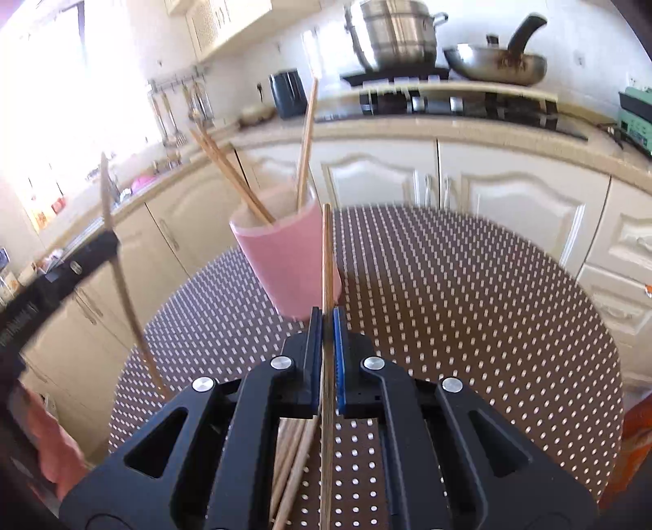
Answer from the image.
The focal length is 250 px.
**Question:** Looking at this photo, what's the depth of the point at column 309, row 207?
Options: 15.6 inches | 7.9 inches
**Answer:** 7.9 inches

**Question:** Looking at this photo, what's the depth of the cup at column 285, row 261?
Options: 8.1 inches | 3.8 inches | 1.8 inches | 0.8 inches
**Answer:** 8.1 inches

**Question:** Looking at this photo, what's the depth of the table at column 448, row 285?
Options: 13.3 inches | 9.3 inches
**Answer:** 9.3 inches

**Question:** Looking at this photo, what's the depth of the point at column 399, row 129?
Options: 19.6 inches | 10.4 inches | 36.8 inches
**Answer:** 19.6 inches

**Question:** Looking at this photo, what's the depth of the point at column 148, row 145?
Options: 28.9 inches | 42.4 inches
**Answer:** 42.4 inches

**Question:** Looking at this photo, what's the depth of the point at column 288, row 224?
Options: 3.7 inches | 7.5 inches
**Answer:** 7.5 inches

